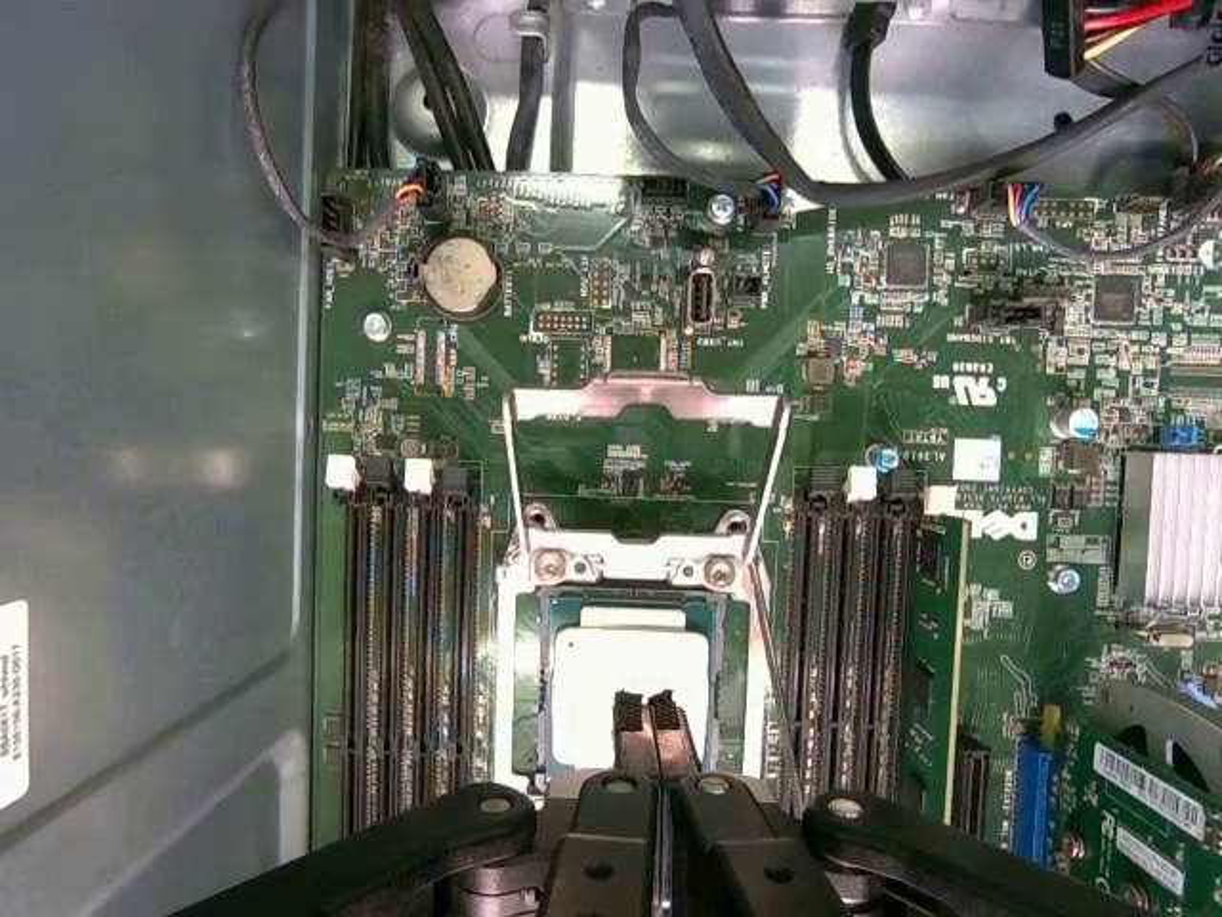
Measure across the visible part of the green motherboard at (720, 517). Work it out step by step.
Actual span ≈ 22.6 cm
Opposite edges: (319, 505), (1117, 530)
Span in pixels = sqrt((1117 - 319)^2 + (530 - 505)^2) = 798 px
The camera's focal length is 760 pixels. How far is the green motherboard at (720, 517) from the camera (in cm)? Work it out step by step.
Distance from the camera = focal length * actual span / span in pixels = 760 * 22.6 / 798 = 21.5 cm
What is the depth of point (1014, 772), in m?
0.215
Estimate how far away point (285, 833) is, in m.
0.215
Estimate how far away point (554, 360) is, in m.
0.212
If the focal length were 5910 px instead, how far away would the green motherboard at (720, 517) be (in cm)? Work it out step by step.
Distance from the camera = focal length * actual span / span in pixels = 5910 * 22.6 / 798 = 167.4 cm
